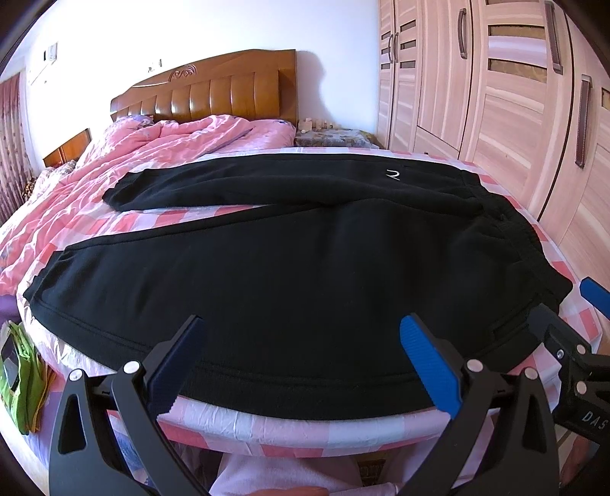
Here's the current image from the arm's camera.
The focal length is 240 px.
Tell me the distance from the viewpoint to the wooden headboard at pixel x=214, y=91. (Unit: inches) That's 53.1 inches.
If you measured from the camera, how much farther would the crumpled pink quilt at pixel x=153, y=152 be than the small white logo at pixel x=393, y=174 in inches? Estimated 17.1 inches.
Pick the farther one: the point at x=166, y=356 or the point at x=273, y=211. The point at x=273, y=211 is more distant.
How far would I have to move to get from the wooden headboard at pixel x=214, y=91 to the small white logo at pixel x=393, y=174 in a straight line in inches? It's about 64.1 inches.
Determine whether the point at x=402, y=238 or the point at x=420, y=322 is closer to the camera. Should be the point at x=420, y=322.
